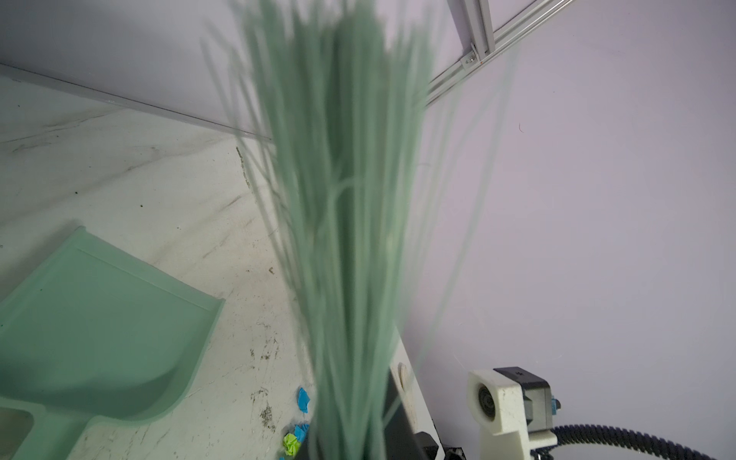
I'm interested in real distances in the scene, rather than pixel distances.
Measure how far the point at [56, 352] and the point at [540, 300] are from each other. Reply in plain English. Roughly 682 millimeters in a straight line.
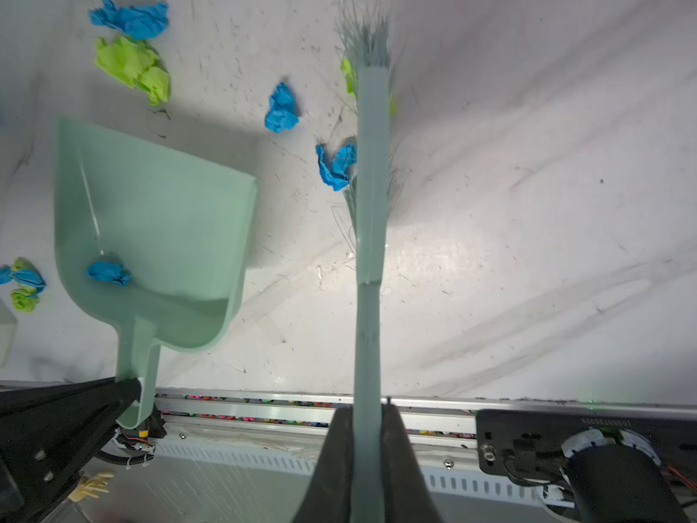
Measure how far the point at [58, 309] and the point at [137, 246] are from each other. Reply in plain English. Roughly 240 millimeters in a straight line.
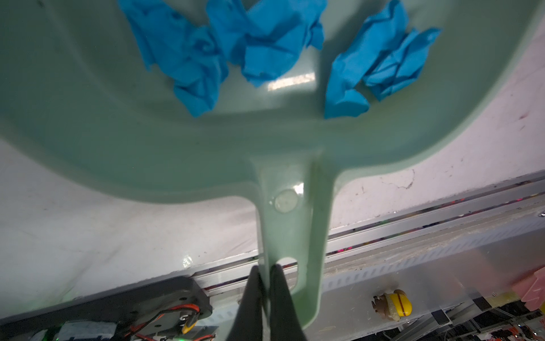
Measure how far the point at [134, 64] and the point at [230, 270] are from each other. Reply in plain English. Roughly 155 millimeters in a straight line.
